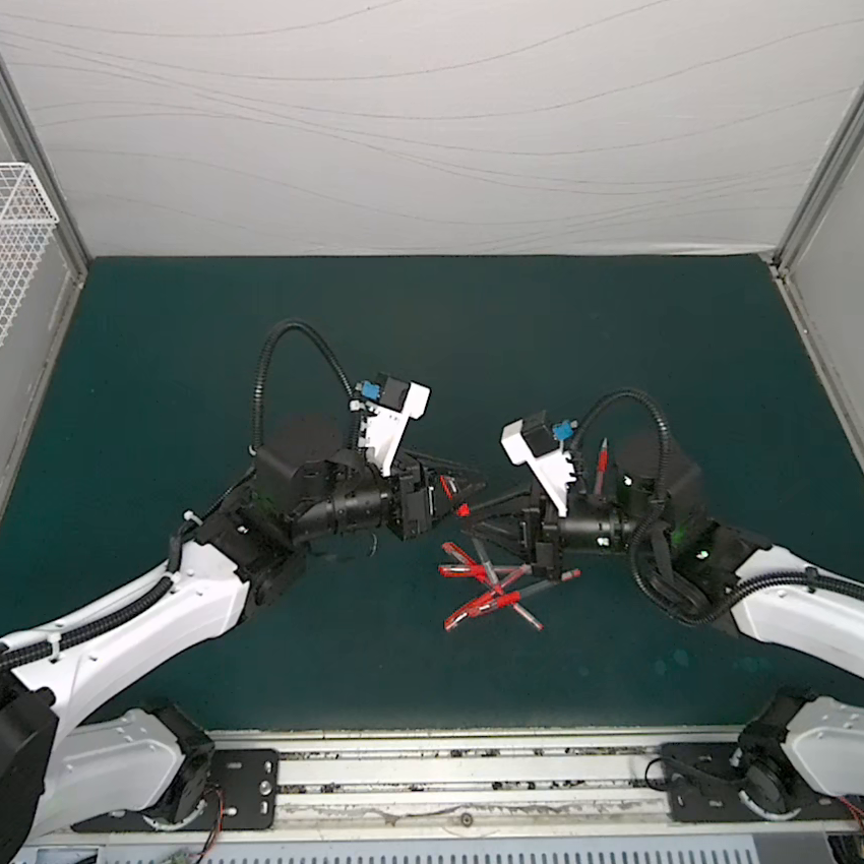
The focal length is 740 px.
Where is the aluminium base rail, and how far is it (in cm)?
(354, 791), 76.3 cm
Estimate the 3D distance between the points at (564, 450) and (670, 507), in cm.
10.7
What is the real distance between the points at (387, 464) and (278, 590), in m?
0.146
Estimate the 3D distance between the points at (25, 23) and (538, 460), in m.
0.837
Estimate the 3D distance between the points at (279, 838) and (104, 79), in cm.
93.0
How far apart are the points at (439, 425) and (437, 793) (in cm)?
39.1
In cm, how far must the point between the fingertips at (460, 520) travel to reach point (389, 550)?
8.4
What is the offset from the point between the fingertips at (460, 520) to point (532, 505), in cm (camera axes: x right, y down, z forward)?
6.4, -2.7, -4.8
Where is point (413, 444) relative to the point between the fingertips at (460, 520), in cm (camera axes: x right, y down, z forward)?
-4.9, -8.6, -5.5
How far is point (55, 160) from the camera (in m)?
1.110
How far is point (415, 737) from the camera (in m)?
0.794
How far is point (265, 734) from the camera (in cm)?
79.3
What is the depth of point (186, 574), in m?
0.563
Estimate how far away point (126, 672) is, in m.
0.497
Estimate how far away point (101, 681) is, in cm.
47.2
